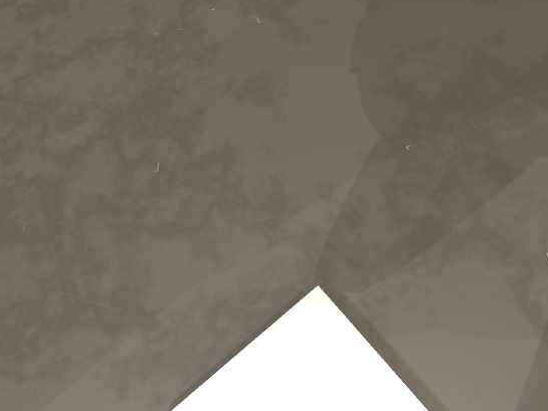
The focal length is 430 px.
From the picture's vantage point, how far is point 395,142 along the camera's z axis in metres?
0.192

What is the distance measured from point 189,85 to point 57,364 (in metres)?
0.140

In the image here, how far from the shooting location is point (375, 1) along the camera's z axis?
0.224 metres

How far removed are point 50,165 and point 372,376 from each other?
0.576 ft

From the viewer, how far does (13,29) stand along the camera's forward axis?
25.0 cm

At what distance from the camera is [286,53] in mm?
219

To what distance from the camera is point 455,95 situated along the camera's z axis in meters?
0.197

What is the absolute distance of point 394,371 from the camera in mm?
156

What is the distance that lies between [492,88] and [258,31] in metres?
0.119

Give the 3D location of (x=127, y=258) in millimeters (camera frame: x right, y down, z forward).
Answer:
(-64, 23, 188)

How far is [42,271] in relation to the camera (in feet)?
0.626

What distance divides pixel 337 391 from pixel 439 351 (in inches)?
1.64

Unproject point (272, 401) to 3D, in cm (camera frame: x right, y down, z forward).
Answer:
(0.0, 7.1, 15.3)

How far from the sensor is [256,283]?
0.176 metres
